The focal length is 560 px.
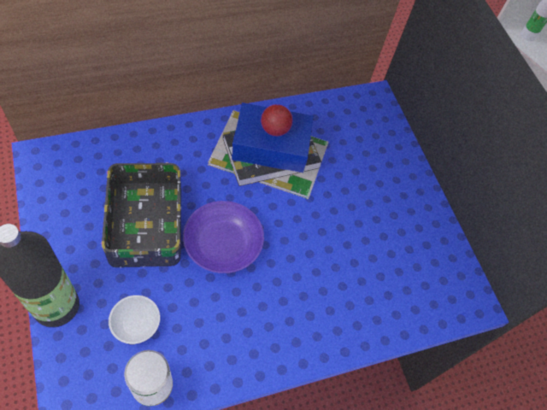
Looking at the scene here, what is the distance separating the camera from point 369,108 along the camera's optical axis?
1.418 m

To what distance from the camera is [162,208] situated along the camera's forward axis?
1.213 m

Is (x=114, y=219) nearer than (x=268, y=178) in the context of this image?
Yes

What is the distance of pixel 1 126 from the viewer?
2053 millimetres

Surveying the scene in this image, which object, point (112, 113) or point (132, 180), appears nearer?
point (132, 180)

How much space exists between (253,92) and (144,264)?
593 millimetres

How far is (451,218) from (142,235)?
68.8 cm

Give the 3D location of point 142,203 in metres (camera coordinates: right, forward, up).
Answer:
(-0.283, 1.214, 0.003)

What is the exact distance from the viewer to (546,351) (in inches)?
72.60

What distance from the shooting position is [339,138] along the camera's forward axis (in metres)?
1.360

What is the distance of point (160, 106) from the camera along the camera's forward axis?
4.720ft

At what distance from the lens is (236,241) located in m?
1.192

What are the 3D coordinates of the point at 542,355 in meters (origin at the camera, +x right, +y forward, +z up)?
(0.876, 1.835, -0.491)

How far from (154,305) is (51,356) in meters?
0.205

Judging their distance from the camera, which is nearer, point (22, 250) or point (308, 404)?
point (22, 250)

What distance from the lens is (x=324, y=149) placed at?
132.7cm

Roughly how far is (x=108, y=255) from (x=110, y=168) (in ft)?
0.621

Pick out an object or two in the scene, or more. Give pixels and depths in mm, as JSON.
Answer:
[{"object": "can", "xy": [149, 377], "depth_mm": 934}, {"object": "bowl", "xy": [134, 319], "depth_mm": 1087}, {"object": "ball", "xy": [276, 120], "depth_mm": 1166}, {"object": "bin", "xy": [143, 215], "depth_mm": 1200}]
